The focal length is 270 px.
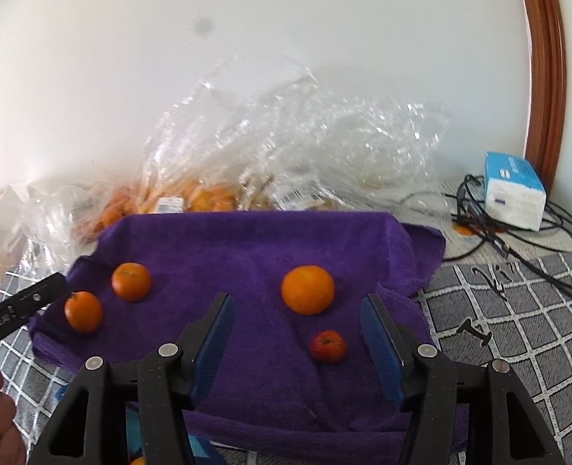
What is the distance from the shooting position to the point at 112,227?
11.53 inches

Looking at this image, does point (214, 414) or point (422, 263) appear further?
point (422, 263)

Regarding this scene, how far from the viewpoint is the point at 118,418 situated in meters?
0.05

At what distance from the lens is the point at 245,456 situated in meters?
0.12

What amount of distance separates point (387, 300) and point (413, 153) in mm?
218

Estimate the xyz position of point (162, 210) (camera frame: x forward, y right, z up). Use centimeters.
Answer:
(33.9, -17.1, 3.0)

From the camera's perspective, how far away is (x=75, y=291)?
8.47 inches

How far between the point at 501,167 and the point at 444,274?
0.683 ft

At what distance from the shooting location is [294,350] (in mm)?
172

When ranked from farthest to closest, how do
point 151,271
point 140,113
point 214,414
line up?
point 140,113, point 151,271, point 214,414

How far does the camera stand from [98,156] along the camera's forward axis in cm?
41.4

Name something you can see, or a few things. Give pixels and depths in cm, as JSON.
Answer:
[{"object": "larger orange", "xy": [308, 289], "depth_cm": 19.1}, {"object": "small red fruit", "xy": [328, 347], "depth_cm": 15.7}]

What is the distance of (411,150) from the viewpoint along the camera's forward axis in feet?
0.98

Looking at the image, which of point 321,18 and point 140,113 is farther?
point 140,113

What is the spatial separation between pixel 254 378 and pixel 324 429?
0.06 metres

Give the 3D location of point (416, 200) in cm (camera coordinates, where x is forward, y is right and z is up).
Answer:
(30.2, 16.2, 4.0)

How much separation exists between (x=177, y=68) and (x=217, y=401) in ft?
1.40

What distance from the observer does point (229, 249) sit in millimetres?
280
